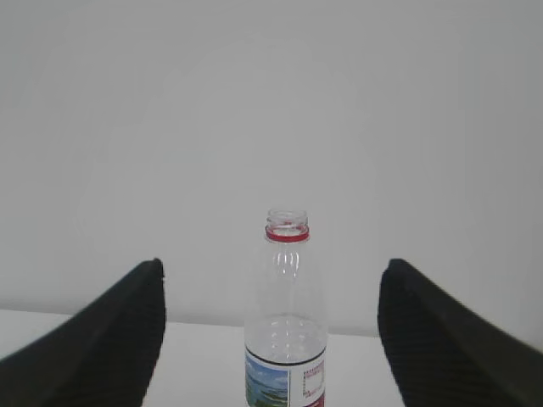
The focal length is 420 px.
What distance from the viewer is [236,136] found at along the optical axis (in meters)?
0.518

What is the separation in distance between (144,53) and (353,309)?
16.53 inches

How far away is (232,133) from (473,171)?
29.3cm

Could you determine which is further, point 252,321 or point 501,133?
point 501,133

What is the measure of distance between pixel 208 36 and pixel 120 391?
18.13 inches

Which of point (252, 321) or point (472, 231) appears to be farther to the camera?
point (472, 231)

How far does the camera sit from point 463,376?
74 mm

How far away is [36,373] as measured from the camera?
6.7 cm

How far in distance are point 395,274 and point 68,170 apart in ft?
1.791

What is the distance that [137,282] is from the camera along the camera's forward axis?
3.90 inches

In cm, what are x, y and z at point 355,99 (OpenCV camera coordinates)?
(9.6, -10.4, 49.0)

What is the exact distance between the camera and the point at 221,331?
0.543 m

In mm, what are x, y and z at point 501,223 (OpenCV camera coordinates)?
(276, 43, 508)

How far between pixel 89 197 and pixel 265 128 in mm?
260

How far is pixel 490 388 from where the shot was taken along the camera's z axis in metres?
0.066

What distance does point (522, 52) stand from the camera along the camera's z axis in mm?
457

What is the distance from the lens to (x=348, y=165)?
512 millimetres

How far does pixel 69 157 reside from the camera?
551 millimetres

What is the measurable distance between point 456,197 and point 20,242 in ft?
1.932

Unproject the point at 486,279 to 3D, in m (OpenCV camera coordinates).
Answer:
(0.268, 0.115, 0.527)
